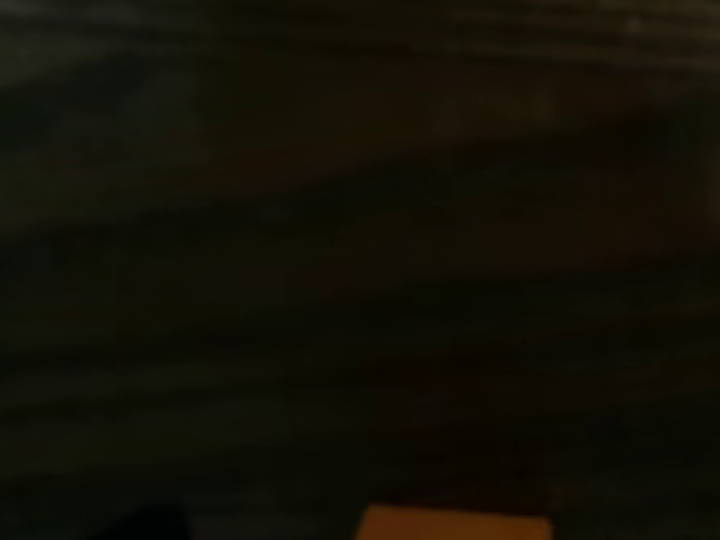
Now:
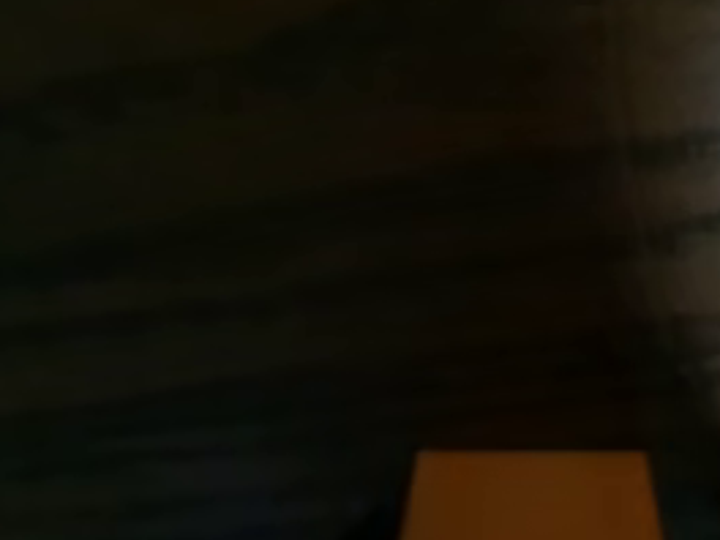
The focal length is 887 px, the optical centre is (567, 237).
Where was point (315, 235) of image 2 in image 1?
[336, 332]
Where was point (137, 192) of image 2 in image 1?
[206, 294]
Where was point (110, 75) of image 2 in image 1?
[197, 208]
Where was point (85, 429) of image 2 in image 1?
[142, 482]
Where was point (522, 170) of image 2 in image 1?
[494, 288]
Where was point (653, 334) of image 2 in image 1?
[591, 419]
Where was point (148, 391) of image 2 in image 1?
[195, 452]
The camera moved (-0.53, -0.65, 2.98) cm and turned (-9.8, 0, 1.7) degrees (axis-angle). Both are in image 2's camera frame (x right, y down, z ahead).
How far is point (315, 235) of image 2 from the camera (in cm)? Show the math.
In image 1: (336, 332)
Lens distortion: small
Without the rotation = (336, 332) rotated by (9.8, 0, -1.7) degrees = (338, 187)
Shift in y = 187 - 235 = -48 px
Pixels from centre = 187 - 237 = -50 px
Depth = (focal length · move down - pixels from centre · move ahead) / shift = (887 · (-0.65) - (-50) · 2.98) / (-48) = (-576.55 - (-149)) / (-48) = -427.55 / (-48) = 8.9 cm
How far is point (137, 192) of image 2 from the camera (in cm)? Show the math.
In image 1: (206, 294)
Lens distortion: small
Without the rotation = (206, 294) rotated by (9.8, 0, -1.7) degrees = (205, 153)
Shift in x = 205 - 137 = 68 px
Pixels from centre = 205 - 567 = -362 px
Depth = (focal length · move right - pixels from centre · move ahead) / shift = (887 · (-0.53) - (-362) · 2.98) / 68 = (-470.11 - (-1078.76)) / 68 = 608.65 / 68 = 9.0 cm
